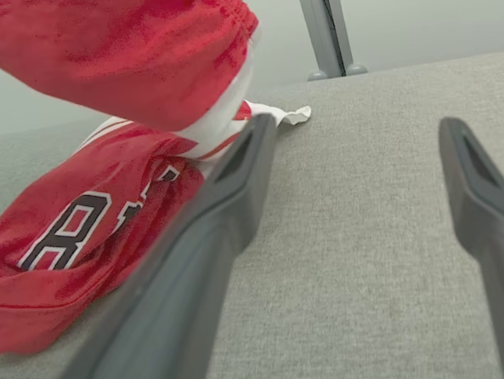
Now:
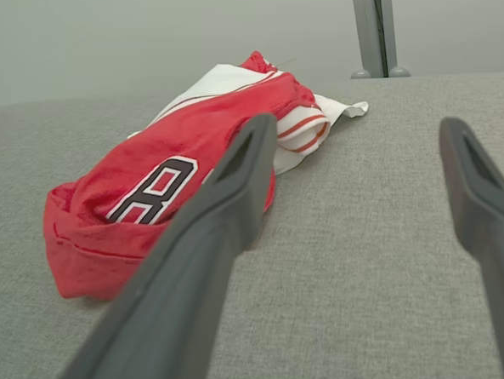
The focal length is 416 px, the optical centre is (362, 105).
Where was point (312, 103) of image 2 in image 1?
[247, 115]
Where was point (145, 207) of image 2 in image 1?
[58, 250]
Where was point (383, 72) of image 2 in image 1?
[340, 71]
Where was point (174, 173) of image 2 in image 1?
[87, 210]
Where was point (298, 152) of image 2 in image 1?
hidden
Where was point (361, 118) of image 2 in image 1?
[304, 124]
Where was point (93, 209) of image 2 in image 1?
[3, 258]
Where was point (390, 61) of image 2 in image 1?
[346, 59]
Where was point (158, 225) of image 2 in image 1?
[73, 269]
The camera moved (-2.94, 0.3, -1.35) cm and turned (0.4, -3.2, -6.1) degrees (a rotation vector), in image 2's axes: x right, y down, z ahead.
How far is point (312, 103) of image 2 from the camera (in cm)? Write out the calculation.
Same point in image 1: (247, 115)
Lens distortion: small
Without the rotation = (247, 115) rotated by (-0.4, 3.2, 6.1) degrees = (271, 107)
Shift in x = 271 - 312 = -41 px
Pixels from centre = 271 - 362 = -91 px
Depth = (focal length × move right - pixels from centre × move ahead) / shift = (416 × (-2.94) - (-91) × (-1.35)) / (-41) = (-1223.04 - 122.85) / (-41) = -1345.89 / (-41) = 32.8 cm
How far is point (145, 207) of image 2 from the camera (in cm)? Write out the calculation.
Same point in image 1: (58, 250)
Lens distortion: too large to triangulate
Depth by eye ≈ 22.7 cm
